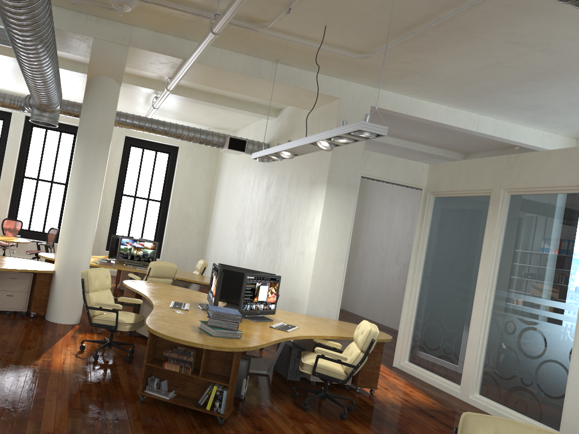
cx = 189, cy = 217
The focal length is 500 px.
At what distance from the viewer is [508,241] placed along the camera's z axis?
6690mm

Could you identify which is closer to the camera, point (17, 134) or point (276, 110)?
point (276, 110)

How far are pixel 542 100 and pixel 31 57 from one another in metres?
7.24

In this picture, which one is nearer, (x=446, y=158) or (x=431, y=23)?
(x=431, y=23)

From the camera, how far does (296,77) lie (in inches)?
307

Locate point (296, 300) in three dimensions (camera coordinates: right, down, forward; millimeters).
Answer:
(1763, 1388, 8288)

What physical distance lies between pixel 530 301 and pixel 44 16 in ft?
21.4

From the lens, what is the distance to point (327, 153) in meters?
8.11

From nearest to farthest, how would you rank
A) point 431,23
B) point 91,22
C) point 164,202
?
point 431,23 < point 91,22 < point 164,202

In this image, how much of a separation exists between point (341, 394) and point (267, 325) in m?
1.36

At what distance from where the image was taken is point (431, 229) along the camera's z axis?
8.15m

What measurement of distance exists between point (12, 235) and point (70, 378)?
8.48 m

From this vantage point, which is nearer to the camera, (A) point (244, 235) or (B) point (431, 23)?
(B) point (431, 23)

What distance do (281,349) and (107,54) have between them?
15.6 feet

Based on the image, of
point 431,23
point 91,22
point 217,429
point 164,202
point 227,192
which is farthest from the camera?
point 164,202

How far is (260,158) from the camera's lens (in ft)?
24.1

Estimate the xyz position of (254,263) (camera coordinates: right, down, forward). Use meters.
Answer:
(1.36, 0.96, 10.39)

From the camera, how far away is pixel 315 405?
5560mm

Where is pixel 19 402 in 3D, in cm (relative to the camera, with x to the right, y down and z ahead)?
(-145, 158, 427)

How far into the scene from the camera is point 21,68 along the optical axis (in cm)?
660

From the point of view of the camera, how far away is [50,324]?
7218 mm

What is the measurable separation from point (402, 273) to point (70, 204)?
9344 millimetres

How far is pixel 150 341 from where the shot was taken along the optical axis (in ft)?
15.7
